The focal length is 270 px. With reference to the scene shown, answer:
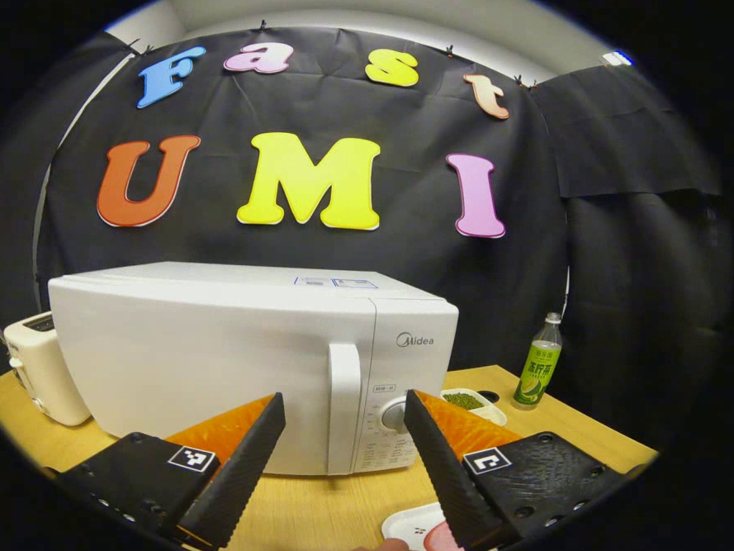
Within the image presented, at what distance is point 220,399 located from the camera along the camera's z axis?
0.531 ft

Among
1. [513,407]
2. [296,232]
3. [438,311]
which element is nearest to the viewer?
[438,311]

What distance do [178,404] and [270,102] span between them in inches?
30.76

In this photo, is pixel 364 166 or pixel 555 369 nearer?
pixel 364 166

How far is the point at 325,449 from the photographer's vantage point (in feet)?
0.628

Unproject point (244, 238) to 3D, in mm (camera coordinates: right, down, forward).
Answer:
(-271, -96, 539)

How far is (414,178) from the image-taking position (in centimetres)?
63.3

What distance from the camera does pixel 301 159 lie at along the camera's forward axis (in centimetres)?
56.7

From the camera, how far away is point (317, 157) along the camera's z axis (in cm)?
57.8

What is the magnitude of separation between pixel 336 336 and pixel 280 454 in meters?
0.153

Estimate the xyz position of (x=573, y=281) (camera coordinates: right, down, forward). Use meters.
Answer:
(0.711, 0.015, 0.703)

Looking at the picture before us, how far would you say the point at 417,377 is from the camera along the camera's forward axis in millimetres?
195

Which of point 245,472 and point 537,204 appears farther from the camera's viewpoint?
point 537,204

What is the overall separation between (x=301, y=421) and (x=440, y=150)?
76.0cm

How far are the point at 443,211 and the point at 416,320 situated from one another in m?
0.532

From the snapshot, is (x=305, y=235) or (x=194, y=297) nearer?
(x=194, y=297)

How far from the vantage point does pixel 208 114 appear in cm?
50.0

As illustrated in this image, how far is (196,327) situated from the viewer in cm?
15.3

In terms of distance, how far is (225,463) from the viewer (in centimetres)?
6.1

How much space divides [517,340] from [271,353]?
2.541 feet

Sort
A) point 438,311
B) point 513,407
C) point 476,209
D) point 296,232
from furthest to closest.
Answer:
point 476,209, point 296,232, point 513,407, point 438,311

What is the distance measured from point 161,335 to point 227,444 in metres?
0.122

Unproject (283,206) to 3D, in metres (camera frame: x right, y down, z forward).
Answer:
(-0.187, -0.178, 0.559)
